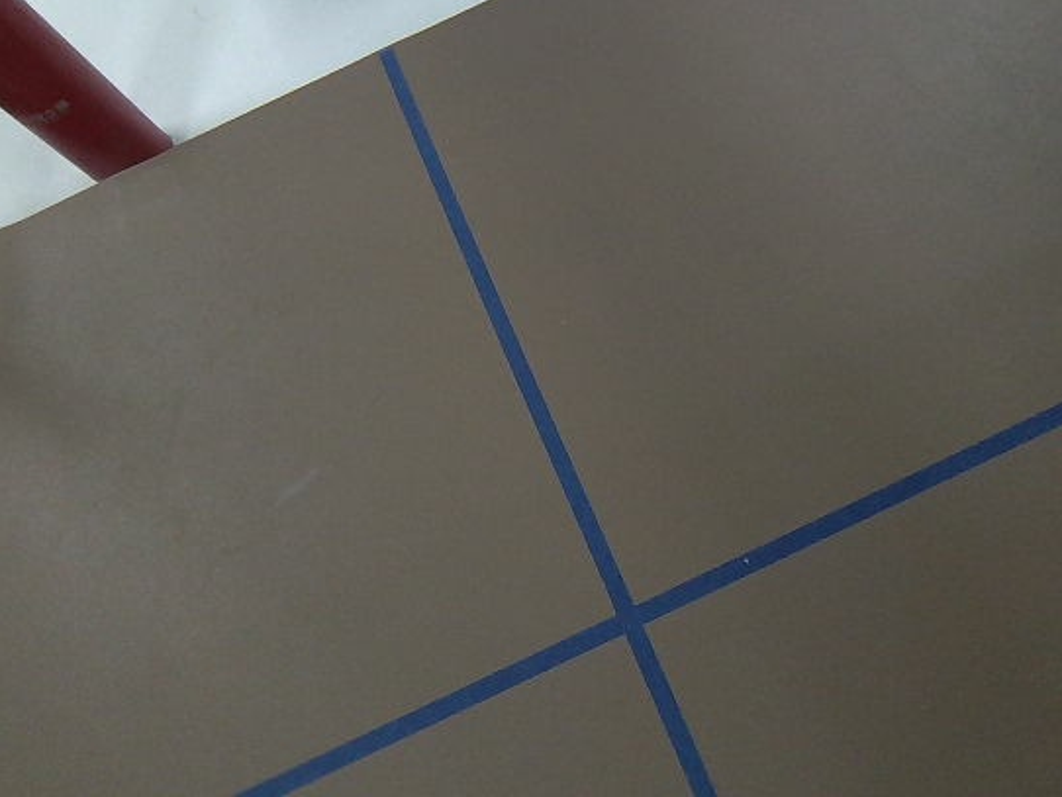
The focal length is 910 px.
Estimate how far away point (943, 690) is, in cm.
42.5
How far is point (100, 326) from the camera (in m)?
0.560
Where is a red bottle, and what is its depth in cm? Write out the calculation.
Position in the image: (46, 73)
Opposite edges: (6, 112), (70, 45)
Size in the image = sqrt((70 - 6)^2 + (112 - 45)^2) = 93 px
True size ≈ 5.5 cm
Depth = focal length * true size / size in the image = 910 * 5.5 / 93 = 53.8 cm
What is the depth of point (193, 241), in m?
0.571
